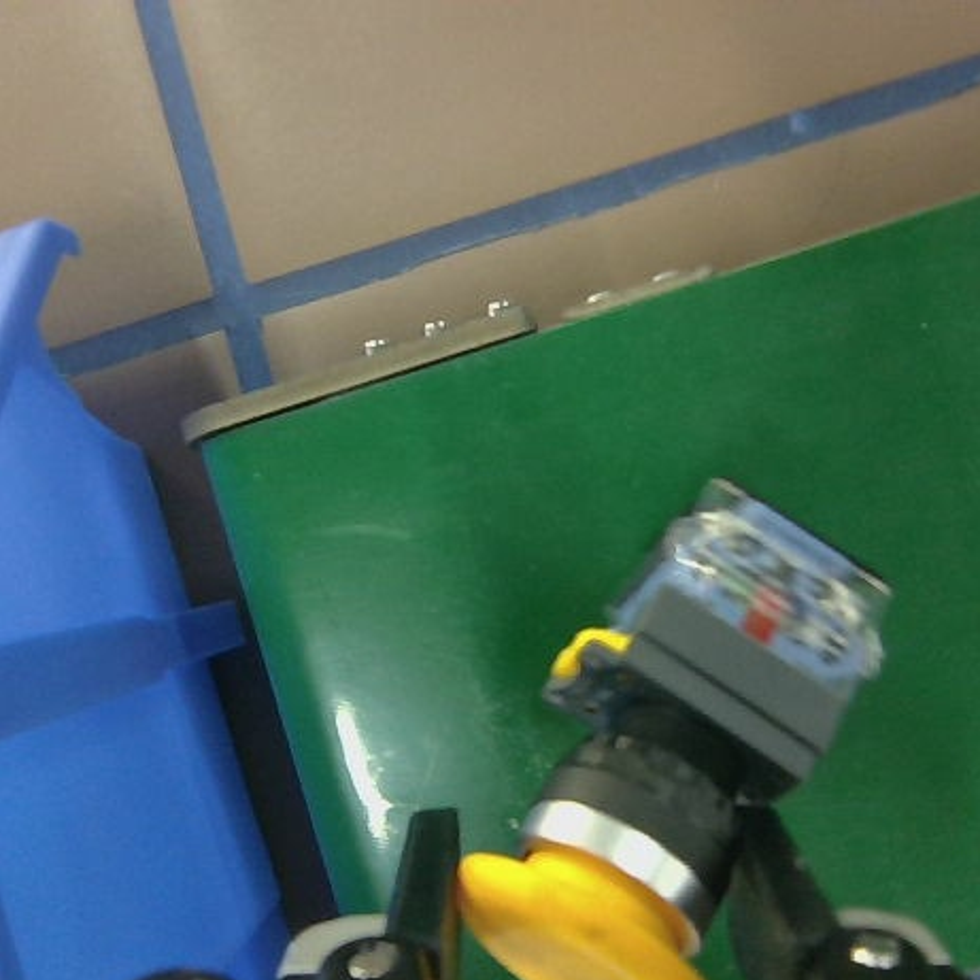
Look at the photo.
### In 3D, how far are the fingertips from the yellow button near column 558, row 915? Give it in cm. Reply in plain English.
Close to 3 cm.

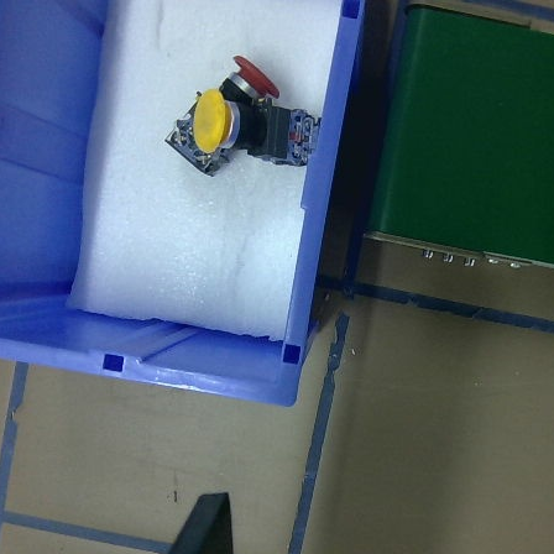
### In 3D, how far are the fingertips from the yellow button? Give it in cm. Reply in plain English.
Close to 29 cm.

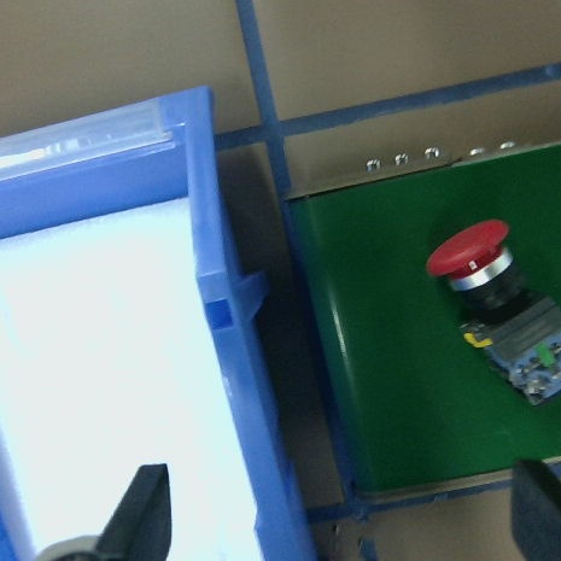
### In 3D, how far are the fingertips from the red button? Give it in cm. Reply in plain English.
Close to 13 cm.

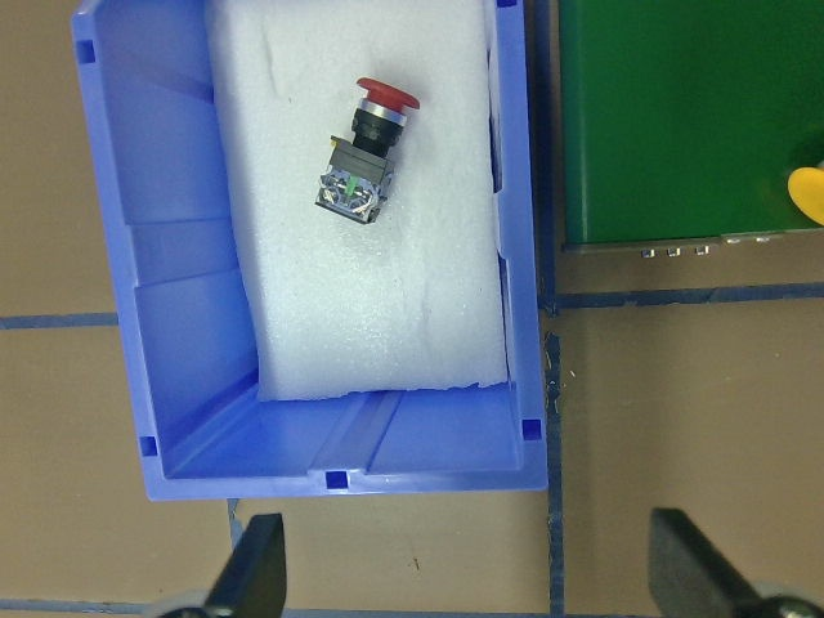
### In 3D, how far are the fingertips from the yellow button? Give it in cm. Reply in plain English.
Close to 26 cm.

